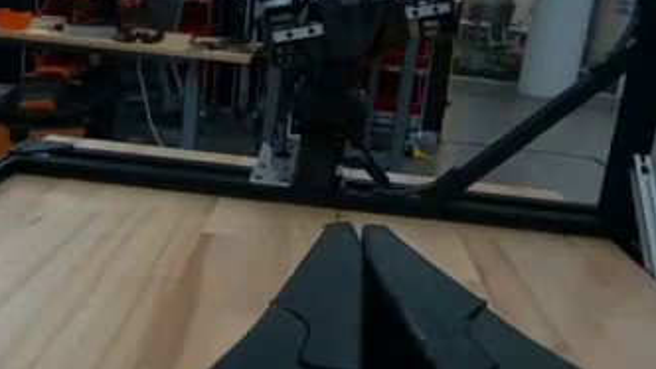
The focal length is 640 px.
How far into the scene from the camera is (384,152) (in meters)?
3.485

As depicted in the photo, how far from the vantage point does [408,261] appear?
90mm

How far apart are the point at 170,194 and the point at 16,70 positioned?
3.173m

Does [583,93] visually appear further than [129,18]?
No

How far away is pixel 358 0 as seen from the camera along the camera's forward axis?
543 millimetres

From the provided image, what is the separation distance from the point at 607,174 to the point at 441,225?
0.214 meters

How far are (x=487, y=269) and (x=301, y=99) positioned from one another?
27.3 cm

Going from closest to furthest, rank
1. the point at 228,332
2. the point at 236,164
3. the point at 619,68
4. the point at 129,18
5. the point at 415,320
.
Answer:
the point at 415,320 → the point at 228,332 → the point at 619,68 → the point at 236,164 → the point at 129,18

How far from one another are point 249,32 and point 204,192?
2176mm

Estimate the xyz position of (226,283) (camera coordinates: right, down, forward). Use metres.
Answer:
(-0.088, 0.084, 0.554)

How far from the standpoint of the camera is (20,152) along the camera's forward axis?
29.92 inches

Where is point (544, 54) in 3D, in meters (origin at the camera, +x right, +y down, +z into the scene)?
(1.661, -1.007, 4.905)

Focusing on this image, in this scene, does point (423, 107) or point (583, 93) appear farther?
point (423, 107)

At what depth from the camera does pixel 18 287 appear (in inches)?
19.90

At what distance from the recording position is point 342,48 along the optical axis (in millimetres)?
570

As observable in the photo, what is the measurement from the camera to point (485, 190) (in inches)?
33.34

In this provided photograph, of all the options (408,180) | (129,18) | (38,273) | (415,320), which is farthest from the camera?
(129,18)

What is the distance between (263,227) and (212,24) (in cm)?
296.2

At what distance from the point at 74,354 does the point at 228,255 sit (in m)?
0.199

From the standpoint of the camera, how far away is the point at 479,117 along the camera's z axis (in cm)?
452.9

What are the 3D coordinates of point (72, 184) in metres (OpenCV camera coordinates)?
(-0.298, 0.000, 0.738)

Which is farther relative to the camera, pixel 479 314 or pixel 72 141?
pixel 72 141

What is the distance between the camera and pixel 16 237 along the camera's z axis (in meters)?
0.586
